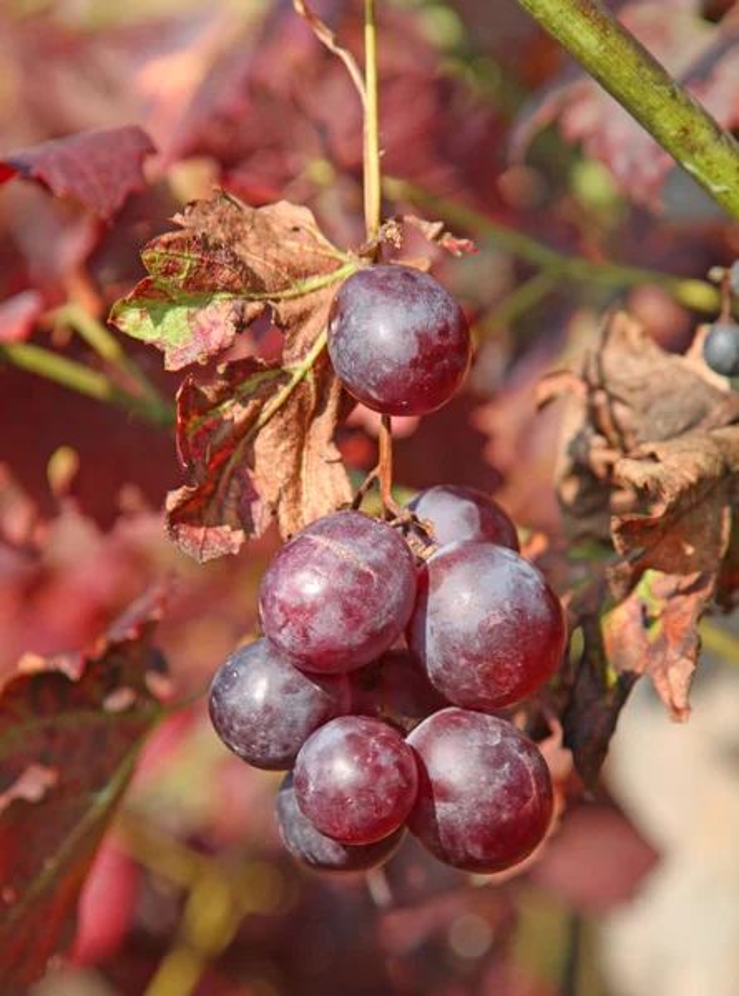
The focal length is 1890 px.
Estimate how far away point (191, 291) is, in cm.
26.1
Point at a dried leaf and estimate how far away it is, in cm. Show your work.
Position in the image: (231, 279)
Edge pixels: (112, 317), (332, 246)
Size in the image = √((332 − 112)² + (317 − 246)²) = 231 px
Actual size ≈ 3.2 cm
Distance = focal length × actual size ÷ size in the image = 1890 × 3.2 ÷ 231 = 26.2 cm
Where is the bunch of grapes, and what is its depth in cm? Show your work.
Position in the image: (359, 620)
Edge pixels: (379, 864), (399, 266)
Size in the image = √((399 − 379)² + (864 − 266)²) = 598 px
Actual size ≈ 8.0 cm
Distance = focal length × actual size ÷ size in the image = 1890 × 8.0 ÷ 598 = 25.3 cm
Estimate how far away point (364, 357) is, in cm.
25.2
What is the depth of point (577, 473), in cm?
32.1
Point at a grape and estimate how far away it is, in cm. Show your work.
Position in the image: (485, 626)
Edge pixels: (454, 543), (515, 701)
Size in the image = √((515 − 454)² + (701 − 543)²) = 169 px
Actual size ≈ 2.3 cm
Distance = focal length × actual size ÷ size in the image = 1890 × 2.3 ÷ 169 = 25.7 cm
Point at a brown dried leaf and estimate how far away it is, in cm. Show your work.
Position in the image: (256, 455)
Edge pixels: (190, 555), (321, 357)
Size in the image = √((321 − 190)² + (555 − 357)²) = 237 px
Actual size ≈ 3.4 cm
Distance = focal length × actual size ÷ size in the image = 1890 × 3.4 ÷ 237 = 27.1 cm
